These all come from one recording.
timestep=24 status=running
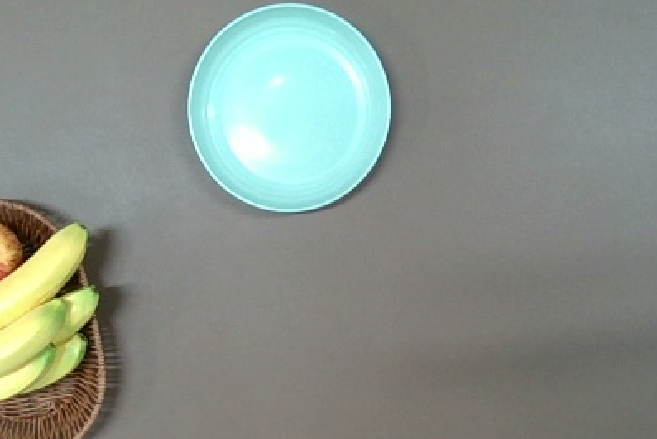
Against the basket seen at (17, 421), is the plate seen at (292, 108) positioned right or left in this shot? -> Right.
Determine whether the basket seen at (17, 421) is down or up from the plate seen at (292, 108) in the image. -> Down.
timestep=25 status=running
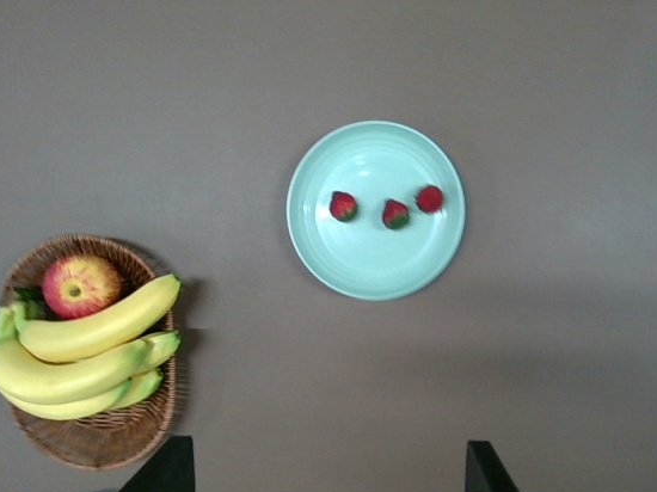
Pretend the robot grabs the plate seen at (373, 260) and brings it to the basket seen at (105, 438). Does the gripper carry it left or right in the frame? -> Left.
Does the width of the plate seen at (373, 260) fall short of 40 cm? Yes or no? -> Yes.
